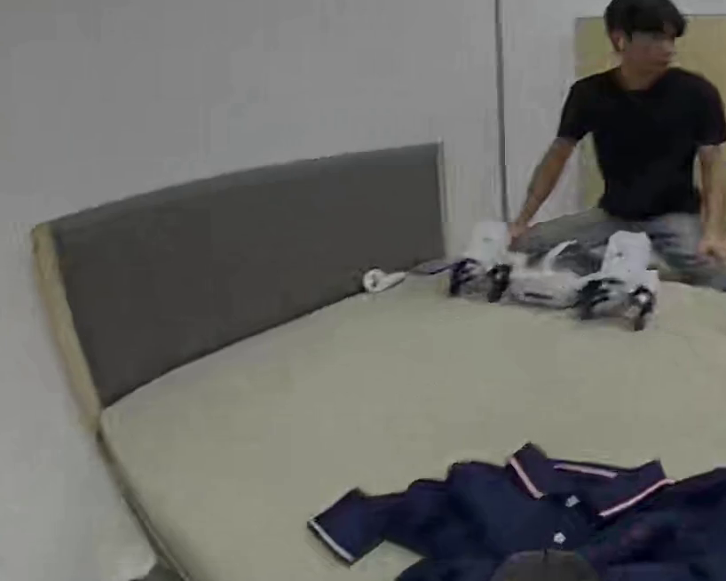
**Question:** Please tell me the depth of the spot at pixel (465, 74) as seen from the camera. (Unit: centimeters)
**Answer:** Depth: 168.0 centimeters.

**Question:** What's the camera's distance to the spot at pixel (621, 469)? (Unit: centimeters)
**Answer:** Somewhere near 49.9 centimeters.

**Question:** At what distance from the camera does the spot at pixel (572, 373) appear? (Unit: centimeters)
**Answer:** 78.7 centimeters.

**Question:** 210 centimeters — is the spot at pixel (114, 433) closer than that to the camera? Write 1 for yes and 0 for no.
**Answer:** 1

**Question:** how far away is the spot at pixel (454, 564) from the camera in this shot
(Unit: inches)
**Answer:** It's about 16.7 inches away.

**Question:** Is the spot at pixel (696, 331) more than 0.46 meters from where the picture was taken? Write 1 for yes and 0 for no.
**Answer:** 1

